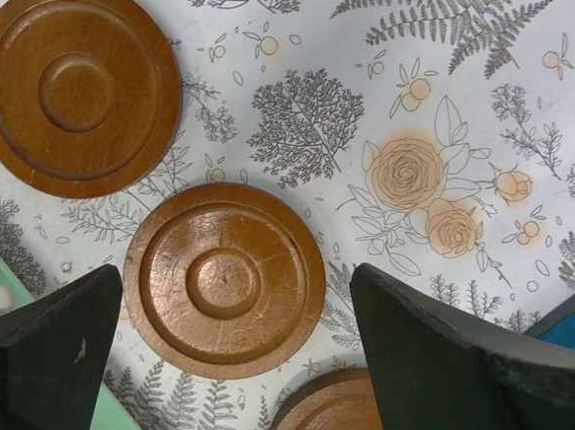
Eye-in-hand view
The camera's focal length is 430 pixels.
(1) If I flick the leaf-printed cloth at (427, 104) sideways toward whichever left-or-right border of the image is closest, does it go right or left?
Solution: Right.
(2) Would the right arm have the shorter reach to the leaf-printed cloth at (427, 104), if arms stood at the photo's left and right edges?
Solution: Yes.
